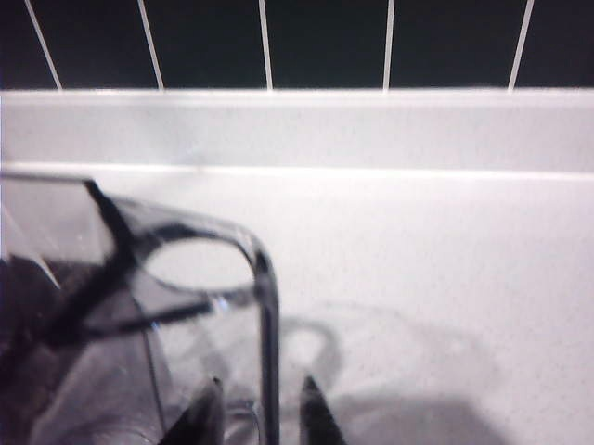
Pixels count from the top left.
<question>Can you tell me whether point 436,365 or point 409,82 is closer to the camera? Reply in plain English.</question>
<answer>Point 436,365 is in front.</answer>
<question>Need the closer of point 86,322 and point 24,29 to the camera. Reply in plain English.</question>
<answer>That would be point 86,322.</answer>
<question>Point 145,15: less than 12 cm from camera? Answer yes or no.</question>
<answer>No</answer>
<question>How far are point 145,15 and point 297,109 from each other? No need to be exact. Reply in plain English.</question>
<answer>That's roughly 11 cm.</answer>
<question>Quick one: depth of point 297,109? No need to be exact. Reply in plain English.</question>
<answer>It's about 28 cm away.</answer>
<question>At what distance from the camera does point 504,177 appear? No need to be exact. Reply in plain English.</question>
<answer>Approximately 28 cm.</answer>
